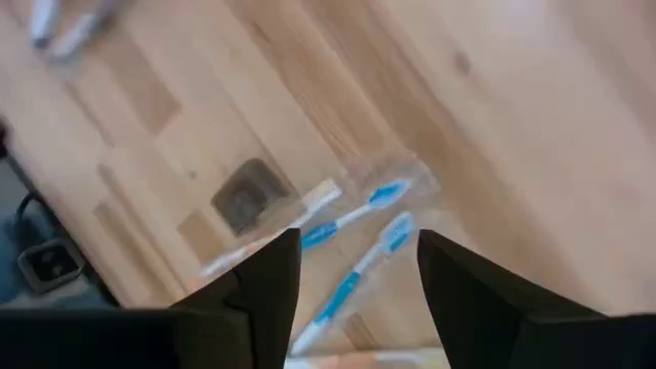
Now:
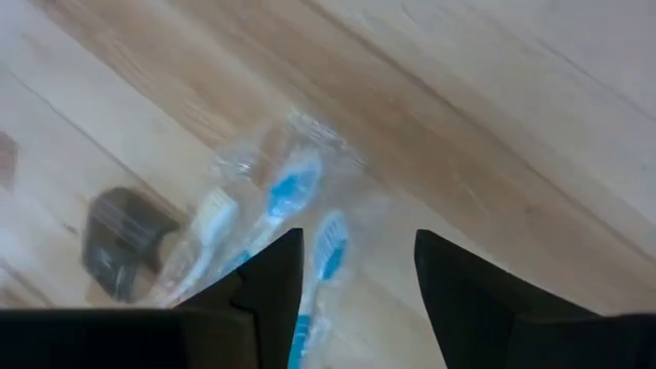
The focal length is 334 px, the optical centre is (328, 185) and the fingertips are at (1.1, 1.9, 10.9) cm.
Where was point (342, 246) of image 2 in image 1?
[408, 233]
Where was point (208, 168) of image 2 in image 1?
[329, 166]
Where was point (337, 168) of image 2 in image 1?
[419, 189]
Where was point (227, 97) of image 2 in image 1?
[361, 129]
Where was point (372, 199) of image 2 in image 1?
[430, 211]
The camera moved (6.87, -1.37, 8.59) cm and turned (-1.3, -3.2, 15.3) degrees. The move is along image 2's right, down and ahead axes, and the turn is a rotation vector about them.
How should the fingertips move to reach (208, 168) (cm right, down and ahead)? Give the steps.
In image 1: (329, 166)
Lens distortion: small
Corrected for the turn = (329, 166) rotated by (1.3, 3.2, -15.3) degrees = (341, 156)
Disparity in x = 341 − 208 = 133 px
Pixels from centre = 341 − 328 = 13 px
Depth = (focal length × move right − pixels from centre × move ahead) / disparity = (334 × 6.87 − 13 × 8.59) / 133 = (2294.58 − 111.67) / 133 = 2182.91 / 133 = 16.4 cm
Right of the camera = (x − centre x) × depth / focal length = (208 − 328) × 16.4 / 334 = -5.9 cm
Down from the camera = (y − centre y) × depth / focal length = (168 − 185) × 16.4 / 334 = -0.8 cm
Offset = (right, down, depth) − fingertips = (-5.9, -0.8, 16.4) − (1.1, 1.9, 10.9) = (-7.0, -2.7, 5.5) cm
Between the fingers? no
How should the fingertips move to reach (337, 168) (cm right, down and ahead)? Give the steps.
In image 1: (419, 189)
Lens distortion: small
Corrected for the turn = (419, 189) rotated by (1.3, 3.2, -15.3) degrees = (436, 154)
Disparity in x = 436 − 337 = 99 px
Pixels from centre = 436 − 328 = 108 px
Depth = (focal length × move right − pixels from centre × move ahead) / disparity = (334 × 6.87 − 108 × 8.59) / 99 = (2294.58 − 927.72) / 99 = 1366.86 / 99 = 13.8 cm
Right of the camera = (x − centre x) × depth / focal length = (337 − 328) × 13.8 / 334 = 0.4 cm
Down from the camera = (y − centre y) × depth / focal length = (168 − 185) × 13.8 / 334 = -0.7 cm
Offset = (right, down, depth) − fingertips = (0.4, -0.7, 13.8) − (1.1, 1.9, 10.9) = (-0.7, -2.6, 2.9) cm
Between the fingers? no
